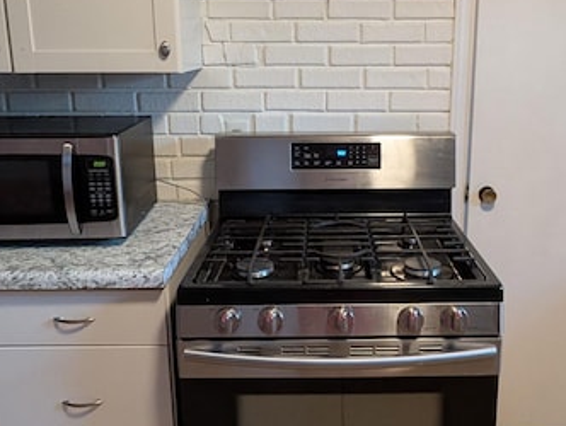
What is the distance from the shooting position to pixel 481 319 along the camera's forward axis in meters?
1.33

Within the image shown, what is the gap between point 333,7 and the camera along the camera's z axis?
183 centimetres

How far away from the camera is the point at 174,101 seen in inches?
76.9

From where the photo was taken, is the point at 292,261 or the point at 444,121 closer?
the point at 292,261

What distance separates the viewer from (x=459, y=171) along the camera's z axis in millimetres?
1977

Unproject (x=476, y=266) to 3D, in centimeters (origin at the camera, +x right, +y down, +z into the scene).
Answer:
(49, 13, 143)

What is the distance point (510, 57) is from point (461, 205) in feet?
1.77

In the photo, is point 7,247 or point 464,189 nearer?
point 7,247

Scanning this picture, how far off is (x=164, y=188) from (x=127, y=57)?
0.55 metres

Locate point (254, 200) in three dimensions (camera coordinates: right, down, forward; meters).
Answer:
(-0.09, -0.04, 1.88)

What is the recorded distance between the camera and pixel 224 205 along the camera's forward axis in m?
1.89

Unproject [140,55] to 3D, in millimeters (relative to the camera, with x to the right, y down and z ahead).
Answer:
(-393, -441, 1604)

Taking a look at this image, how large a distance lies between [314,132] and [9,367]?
3.61 feet

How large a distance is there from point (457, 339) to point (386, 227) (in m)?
0.50

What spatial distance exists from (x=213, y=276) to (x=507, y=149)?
1141 millimetres

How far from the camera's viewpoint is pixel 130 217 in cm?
161

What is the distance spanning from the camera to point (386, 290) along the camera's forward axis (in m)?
1.34

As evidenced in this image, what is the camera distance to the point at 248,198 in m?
1.88

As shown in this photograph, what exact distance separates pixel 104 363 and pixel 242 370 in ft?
1.20

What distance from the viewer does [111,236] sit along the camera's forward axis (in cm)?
157

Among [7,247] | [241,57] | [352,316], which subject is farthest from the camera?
[241,57]

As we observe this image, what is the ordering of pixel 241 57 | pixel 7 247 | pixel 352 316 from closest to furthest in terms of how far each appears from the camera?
pixel 352 316 → pixel 7 247 → pixel 241 57
